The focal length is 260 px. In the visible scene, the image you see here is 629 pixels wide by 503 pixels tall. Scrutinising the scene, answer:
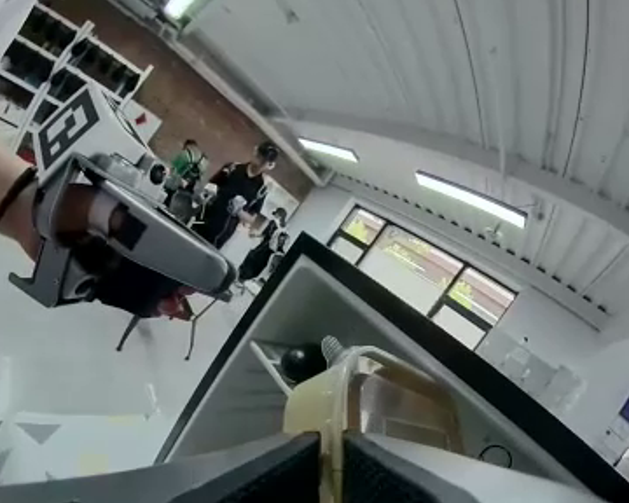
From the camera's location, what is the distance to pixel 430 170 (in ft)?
9.869

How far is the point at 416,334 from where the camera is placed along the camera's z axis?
190mm

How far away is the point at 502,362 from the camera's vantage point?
2.512 m

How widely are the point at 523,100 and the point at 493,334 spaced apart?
8.521 ft

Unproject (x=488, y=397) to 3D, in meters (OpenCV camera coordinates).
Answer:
(0.121, 0.098, 0.142)

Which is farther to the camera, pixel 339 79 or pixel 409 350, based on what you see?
pixel 339 79

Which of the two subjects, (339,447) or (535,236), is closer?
(339,447)

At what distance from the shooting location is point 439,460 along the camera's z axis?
2.48 inches

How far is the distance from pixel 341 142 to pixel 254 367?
152.72 inches

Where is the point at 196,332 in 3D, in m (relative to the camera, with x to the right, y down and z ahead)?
(-1.114, 0.728, 2.287)

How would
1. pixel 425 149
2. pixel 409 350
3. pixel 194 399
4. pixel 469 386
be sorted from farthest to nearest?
pixel 425 149 > pixel 194 399 > pixel 409 350 > pixel 469 386

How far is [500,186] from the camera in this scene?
2.089m

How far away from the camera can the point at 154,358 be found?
166.2 cm

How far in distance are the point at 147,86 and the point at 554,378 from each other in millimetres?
6670

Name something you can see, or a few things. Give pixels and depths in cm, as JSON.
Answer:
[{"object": "container", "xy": [387, 392], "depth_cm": 12.5}]

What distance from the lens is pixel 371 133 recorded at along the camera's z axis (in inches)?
112.79

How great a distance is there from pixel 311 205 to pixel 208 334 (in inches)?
134.24

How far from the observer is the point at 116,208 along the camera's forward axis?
14.2cm
